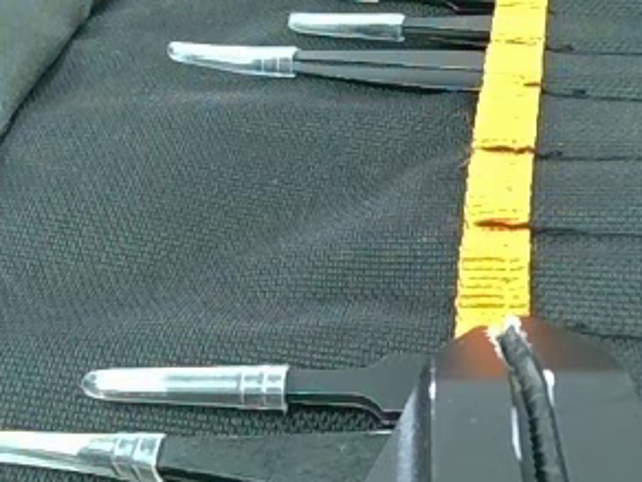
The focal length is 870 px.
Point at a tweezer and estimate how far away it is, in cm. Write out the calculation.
Location: (438, 71)
Edge pixels: (181, 62), (479, 71)
Span in pixels = √((479 − 181)² + (71 − 62)²) = 298 px
Physical span ≈ 6.0 cm
Depth = focal length × physical span ÷ span in pixels = 870 × 6.0 ÷ 298 = 17.5 cm
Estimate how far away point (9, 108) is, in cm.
16.6
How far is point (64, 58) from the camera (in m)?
0.180
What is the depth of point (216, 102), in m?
0.165
